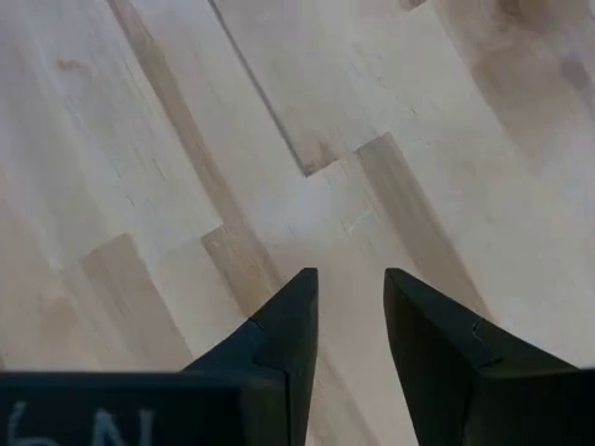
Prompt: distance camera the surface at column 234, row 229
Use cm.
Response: 19.2 cm

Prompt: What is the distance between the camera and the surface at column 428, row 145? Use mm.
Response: 179 mm

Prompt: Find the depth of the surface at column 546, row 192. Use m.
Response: 0.171 m

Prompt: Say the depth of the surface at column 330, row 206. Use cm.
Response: 18.5 cm

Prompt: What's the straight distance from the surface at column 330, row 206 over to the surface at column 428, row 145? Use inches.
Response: 2.0 in

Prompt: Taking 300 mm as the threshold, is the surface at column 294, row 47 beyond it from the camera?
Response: no

